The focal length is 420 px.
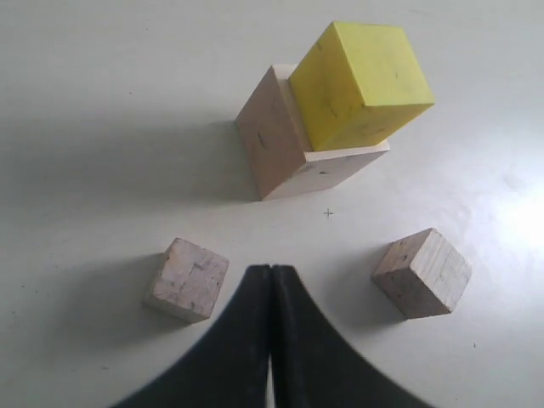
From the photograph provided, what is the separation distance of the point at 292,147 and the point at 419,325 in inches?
7.88

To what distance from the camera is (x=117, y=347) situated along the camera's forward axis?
0.265 m

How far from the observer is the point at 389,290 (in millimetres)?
355

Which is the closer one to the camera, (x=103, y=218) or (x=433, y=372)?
(x=103, y=218)

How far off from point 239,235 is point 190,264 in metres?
0.070

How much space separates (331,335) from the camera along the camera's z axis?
0.081 m

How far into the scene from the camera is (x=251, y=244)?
1.080 ft

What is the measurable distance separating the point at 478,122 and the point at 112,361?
47.2cm

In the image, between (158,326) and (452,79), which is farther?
(452,79)

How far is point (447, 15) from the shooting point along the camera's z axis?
1.907 ft

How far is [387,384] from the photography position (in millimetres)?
65

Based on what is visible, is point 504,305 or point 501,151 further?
point 501,151

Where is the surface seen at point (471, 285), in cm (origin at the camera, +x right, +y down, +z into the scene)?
(19.4, 9.7, 40.9)

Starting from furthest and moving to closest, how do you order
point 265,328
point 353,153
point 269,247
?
point 269,247
point 353,153
point 265,328

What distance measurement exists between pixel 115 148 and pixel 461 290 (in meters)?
0.291

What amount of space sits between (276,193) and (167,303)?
126 millimetres

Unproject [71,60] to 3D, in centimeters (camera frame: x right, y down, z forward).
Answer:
(-15.4, -9.6, 32.7)

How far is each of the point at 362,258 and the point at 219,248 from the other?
131mm

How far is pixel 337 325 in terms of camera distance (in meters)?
0.333

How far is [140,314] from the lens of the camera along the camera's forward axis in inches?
10.93

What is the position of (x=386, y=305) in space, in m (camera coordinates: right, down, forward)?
(0.099, 0.103, 0.360)

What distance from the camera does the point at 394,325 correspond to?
355 millimetres

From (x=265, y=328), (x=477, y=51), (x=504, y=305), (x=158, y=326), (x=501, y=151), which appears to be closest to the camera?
(x=265, y=328)
